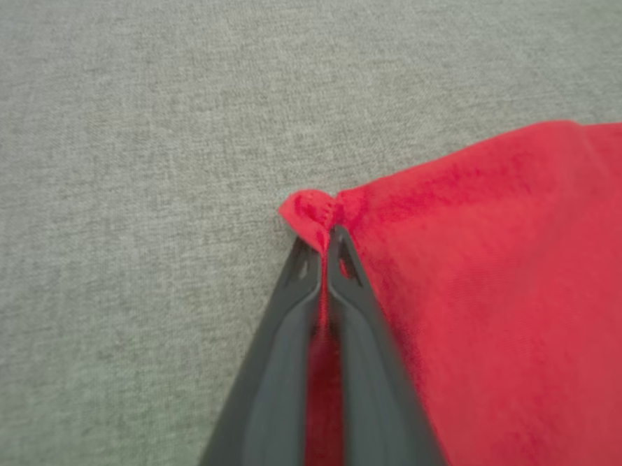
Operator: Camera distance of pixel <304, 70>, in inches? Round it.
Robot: about 5 inches
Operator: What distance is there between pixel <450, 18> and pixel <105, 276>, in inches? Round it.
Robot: about 6 inches
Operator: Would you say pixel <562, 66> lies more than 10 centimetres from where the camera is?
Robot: yep
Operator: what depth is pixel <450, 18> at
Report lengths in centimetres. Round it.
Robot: about 14 centimetres
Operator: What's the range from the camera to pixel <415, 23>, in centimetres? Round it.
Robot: about 14 centimetres
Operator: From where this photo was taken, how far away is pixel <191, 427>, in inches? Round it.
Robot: about 3 inches
